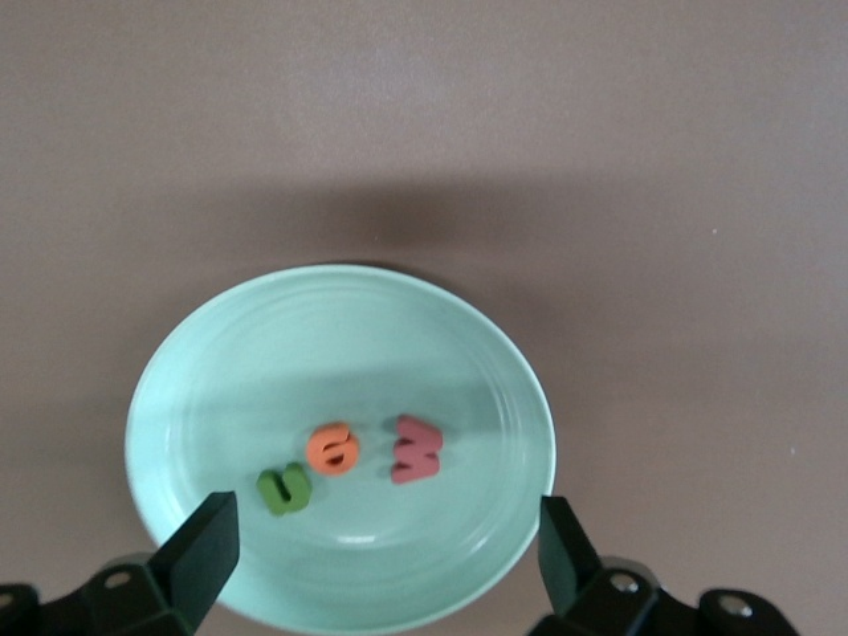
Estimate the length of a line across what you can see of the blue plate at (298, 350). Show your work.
Physical span ~ 19.5 cm
Edges: (126, 449), (554, 449)
Span in the image = 554 - 126 = 428 px
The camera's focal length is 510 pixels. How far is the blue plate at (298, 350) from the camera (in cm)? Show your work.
Distance from the camera = focal length * physical span / span in the image = 510 * 19.5 / 428 = 23.2 cm
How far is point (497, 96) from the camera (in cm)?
21.8
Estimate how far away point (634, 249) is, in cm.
23.9
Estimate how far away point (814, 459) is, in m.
0.28
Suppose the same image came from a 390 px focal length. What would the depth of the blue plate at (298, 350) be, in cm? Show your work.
Distance from the camera = focal length * physical span / span in the image = 390 * 19.5 / 428 = 17.8 cm
